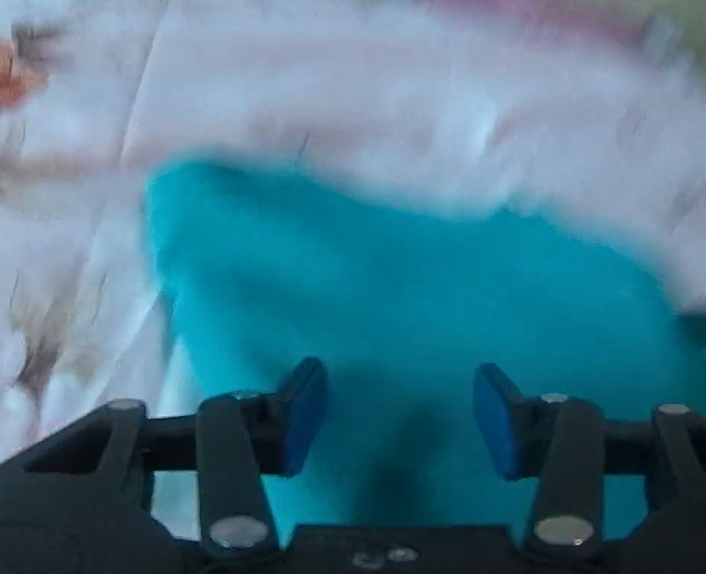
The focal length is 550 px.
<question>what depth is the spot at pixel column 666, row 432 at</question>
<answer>~8.2 centimetres</answer>
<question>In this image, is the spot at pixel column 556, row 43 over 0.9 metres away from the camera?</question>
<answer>nope</answer>
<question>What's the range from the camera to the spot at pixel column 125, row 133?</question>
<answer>~21.4 centimetres</answer>
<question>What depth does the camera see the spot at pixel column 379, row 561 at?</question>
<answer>~6.0 centimetres</answer>
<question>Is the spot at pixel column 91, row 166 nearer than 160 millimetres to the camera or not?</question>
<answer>nope</answer>
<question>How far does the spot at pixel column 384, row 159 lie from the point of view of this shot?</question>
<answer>~28.4 centimetres</answer>
